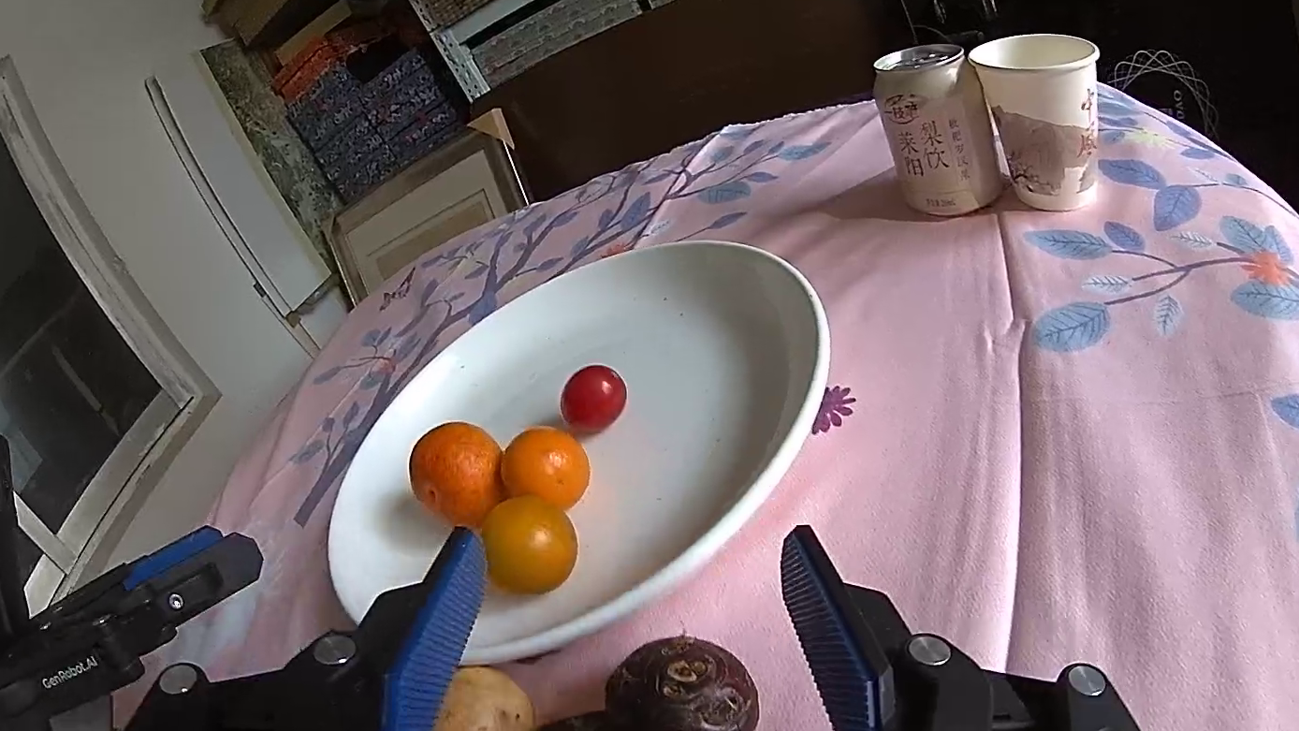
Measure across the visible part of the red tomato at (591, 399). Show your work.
Physical span ~ 2.8 cm
Edge pixels: (570, 377), (613, 421)
Span in pixels = sqrt((613 - 570)**2 + (421 - 377)**2) = 62 px
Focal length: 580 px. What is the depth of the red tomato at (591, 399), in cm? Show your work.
Distance = focal length * physical span / span in pixels = 580 * 2.8 / 62 = 26.2 cm
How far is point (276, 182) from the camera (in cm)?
131.0
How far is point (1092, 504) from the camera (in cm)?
13.4
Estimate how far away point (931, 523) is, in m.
0.165
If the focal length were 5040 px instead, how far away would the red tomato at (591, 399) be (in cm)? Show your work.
Distance = focal length * physical span / span in pixels = 5040 * 2.8 / 62 = 227.6 cm
